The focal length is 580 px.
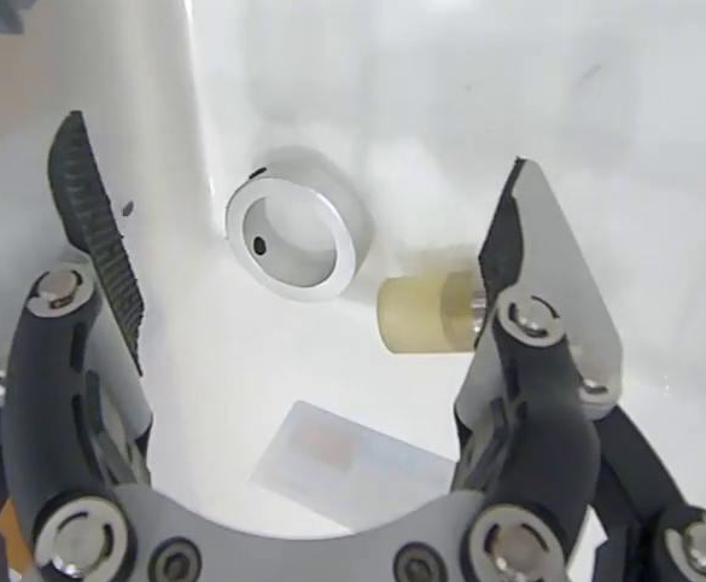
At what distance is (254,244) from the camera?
201 mm

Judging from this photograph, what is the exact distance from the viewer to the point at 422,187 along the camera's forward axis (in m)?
0.18

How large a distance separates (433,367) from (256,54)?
12.5 centimetres

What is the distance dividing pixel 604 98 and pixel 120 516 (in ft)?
0.46

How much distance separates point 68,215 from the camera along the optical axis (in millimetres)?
100

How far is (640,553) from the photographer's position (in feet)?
0.27

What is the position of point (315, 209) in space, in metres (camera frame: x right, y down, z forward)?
(-0.012, -0.026, 0.184)

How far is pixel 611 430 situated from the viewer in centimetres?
9.5

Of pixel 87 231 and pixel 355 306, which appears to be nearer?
pixel 87 231

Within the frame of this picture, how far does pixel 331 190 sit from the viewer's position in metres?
0.18

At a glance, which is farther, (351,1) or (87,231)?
(351,1)

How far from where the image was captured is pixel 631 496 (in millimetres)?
88

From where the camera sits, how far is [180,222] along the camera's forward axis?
209 millimetres

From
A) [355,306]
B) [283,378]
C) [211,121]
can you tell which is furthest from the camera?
[283,378]

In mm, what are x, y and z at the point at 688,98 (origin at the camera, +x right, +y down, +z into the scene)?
(81, -46, 139)

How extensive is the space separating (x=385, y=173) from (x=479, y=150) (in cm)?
3.0

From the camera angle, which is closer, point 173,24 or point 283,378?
point 173,24

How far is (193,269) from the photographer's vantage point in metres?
0.23

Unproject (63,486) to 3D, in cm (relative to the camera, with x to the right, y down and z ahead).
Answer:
(-3.4, 2.3, 6.9)

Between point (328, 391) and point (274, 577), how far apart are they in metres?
0.19

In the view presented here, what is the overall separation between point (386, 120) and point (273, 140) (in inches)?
1.57

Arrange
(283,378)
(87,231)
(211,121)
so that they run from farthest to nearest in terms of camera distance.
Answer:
1. (283,378)
2. (211,121)
3. (87,231)

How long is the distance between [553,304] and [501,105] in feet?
0.24
